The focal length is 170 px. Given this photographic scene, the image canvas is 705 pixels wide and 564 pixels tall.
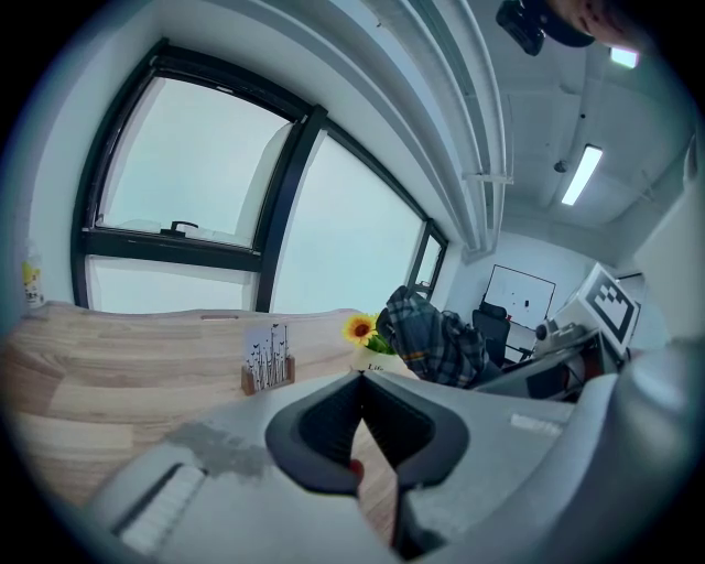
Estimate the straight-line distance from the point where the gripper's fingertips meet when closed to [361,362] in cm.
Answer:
32.2

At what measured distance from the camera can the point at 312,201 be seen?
88.4 centimetres

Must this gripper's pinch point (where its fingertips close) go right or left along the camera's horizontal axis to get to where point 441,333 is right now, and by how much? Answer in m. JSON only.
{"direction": "right", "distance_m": 0.065}

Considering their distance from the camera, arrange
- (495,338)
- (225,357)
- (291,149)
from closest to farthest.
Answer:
(225,357) < (291,149) < (495,338)

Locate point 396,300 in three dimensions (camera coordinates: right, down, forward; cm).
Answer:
(3.9, 1.6, 15.6)

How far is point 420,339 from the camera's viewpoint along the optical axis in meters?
0.133

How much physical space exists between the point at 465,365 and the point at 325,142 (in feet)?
3.816

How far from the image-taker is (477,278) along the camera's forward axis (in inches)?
102.22

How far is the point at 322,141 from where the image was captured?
2.500ft

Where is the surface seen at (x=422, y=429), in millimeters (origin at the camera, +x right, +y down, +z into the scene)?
(28, 60, 53)

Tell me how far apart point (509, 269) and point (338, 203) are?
293.5 centimetres

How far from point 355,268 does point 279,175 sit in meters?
0.808

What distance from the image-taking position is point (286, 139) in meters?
0.641

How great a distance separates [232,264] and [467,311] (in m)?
3.297

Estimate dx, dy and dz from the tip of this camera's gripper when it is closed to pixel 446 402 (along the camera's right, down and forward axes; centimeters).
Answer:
(3.2, -0.1, -5.2)

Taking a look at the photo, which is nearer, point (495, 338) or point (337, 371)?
point (337, 371)

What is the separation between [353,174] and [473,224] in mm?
1820

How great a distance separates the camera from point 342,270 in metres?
1.189

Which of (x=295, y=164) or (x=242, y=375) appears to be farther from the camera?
(x=295, y=164)

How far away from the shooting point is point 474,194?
1268 mm

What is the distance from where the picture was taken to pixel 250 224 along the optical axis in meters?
0.707

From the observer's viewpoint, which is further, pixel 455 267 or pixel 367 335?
pixel 455 267

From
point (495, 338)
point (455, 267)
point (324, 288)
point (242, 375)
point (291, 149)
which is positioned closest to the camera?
point (242, 375)

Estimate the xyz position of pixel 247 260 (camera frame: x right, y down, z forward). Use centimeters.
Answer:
(-50.5, -10.8, 69.5)

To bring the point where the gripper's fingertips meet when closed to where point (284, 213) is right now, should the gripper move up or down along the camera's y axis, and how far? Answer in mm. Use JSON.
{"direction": "up", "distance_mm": 386}

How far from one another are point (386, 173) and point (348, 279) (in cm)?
87.1

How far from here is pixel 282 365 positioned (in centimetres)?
29.7
